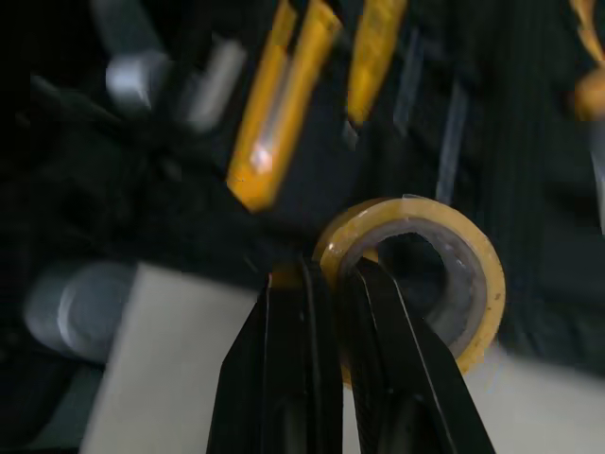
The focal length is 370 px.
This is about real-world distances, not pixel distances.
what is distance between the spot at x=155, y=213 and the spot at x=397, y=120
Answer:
Around 13.0 cm, point to point.
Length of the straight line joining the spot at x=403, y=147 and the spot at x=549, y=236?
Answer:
It comes to 7.5 cm.
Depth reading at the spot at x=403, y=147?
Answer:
That's 18.3 cm.
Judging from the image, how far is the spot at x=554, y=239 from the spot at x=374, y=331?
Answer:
12.6 cm
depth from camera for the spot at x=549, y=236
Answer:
15.2 cm, roughly.
